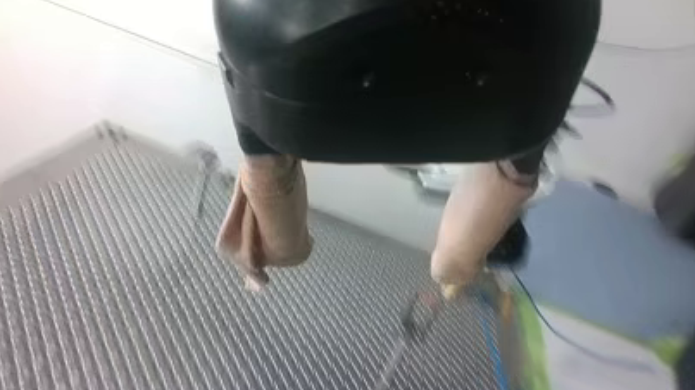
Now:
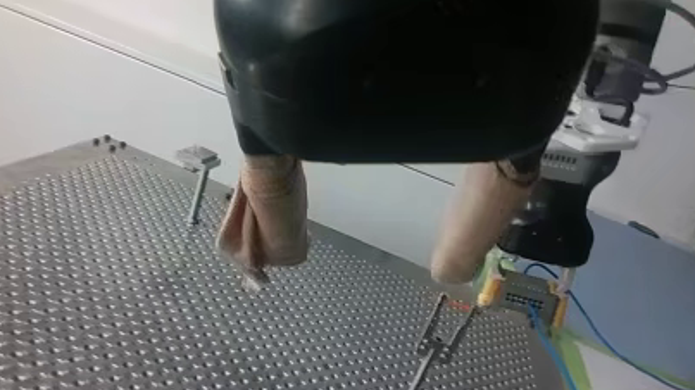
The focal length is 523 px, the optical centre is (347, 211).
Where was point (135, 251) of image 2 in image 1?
[153, 246]
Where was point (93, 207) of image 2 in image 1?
[110, 206]
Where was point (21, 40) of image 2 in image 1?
[7, 16]
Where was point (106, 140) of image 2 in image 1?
[109, 133]
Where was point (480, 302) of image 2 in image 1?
[447, 301]
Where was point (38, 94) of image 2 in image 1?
[27, 69]
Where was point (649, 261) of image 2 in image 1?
[606, 224]
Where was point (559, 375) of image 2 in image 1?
[517, 337]
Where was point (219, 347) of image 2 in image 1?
[235, 332]
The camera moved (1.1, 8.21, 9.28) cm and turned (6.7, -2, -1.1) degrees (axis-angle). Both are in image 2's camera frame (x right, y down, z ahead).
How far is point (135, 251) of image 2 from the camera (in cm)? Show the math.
Match in image 1: (153, 246)
Lens distortion: small
Without the rotation = (153, 246) rotated by (-6.7, 2, 1.1) degrees = (170, 304)
Parallax in y = 304 − 251 = 53 px
Pixels from centre = 304 − 211 = 93 px
Depth = (focal length × move down − pixels from centre × move ahead) / parallax = (523 × 8.21 − 93 × 9.28) / 53 = (4293.83 − 863.04) / 53 = 3430.79 / 53 = 64.7 cm
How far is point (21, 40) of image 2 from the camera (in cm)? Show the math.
Match in image 1: (7, 16)
Lens distortion: small
Without the rotation = (7, 16) rotated by (-6.7, 2, 1.1) degrees = (47, 80)
Parallax in y = 80 − 40 = 40 px
Pixels from centre = 80 − 211 = -131 px
Depth = (focal length × move down − pixels from centre × move ahead) / parallax = (523 × 8.21 − (-131) × 9.28) / 40 = (4293.83 − (-1215.68)) / 40 = 5509.51 / 40 = 137.7 cm
